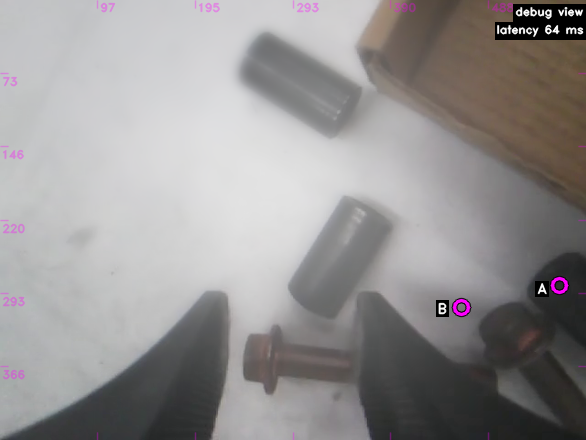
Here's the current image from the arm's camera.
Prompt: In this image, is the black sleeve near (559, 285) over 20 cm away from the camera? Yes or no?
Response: no

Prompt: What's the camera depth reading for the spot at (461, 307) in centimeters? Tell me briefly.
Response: It's roughly 13.9 cm from the lens.

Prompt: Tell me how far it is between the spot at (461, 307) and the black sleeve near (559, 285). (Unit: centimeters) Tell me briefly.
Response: The distance is about 3.0 cm.

